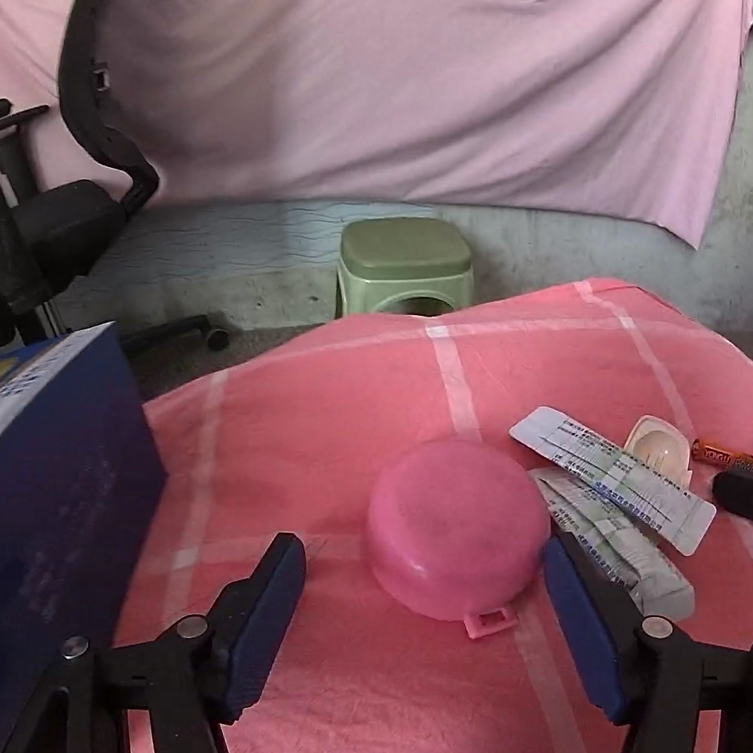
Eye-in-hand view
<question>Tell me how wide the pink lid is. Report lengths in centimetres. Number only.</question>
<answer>4.7</answer>
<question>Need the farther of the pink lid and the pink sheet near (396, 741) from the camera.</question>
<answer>pink lid</answer>
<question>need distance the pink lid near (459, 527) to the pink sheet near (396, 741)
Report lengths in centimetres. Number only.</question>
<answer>5.5</answer>
